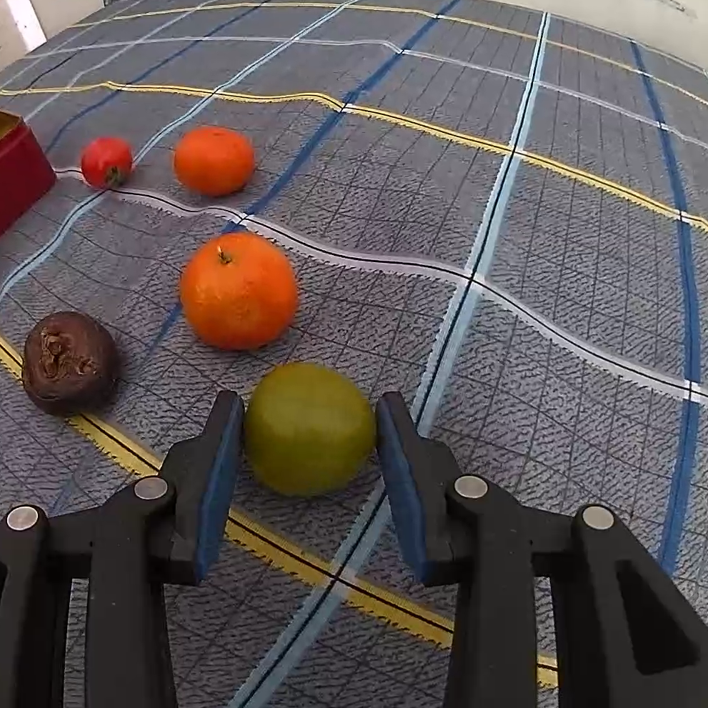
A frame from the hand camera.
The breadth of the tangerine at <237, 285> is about 4cm.
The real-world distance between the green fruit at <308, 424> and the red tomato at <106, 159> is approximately 19cm.
